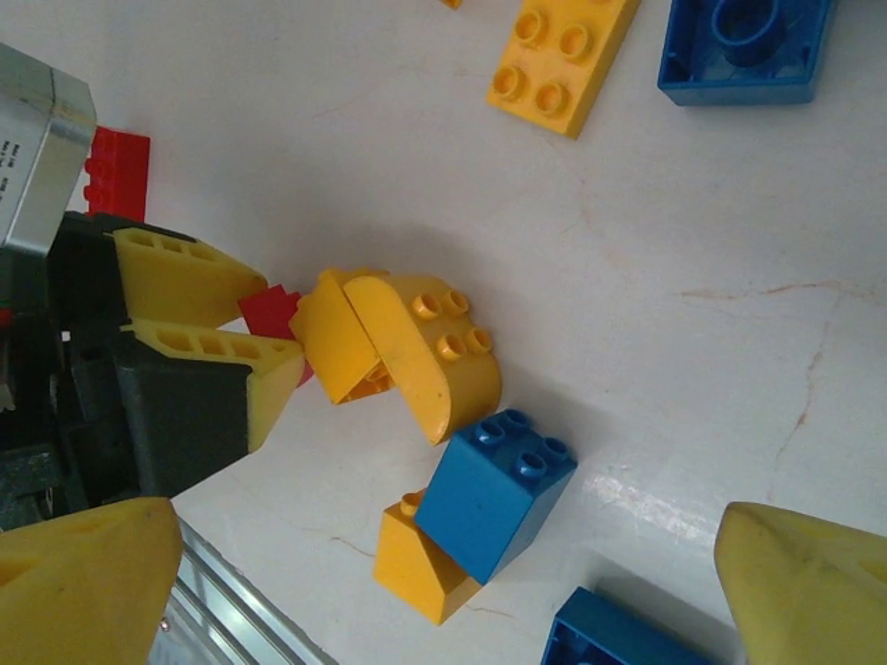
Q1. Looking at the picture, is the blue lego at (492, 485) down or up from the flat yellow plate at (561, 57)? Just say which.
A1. down

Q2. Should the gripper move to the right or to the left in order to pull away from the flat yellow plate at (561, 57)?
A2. left

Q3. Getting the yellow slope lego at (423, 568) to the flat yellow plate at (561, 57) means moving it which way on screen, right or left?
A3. right

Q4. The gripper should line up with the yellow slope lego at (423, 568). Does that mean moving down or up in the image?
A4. down

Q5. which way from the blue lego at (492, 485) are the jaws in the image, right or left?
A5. left

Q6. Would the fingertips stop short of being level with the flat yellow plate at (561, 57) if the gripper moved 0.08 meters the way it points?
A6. yes

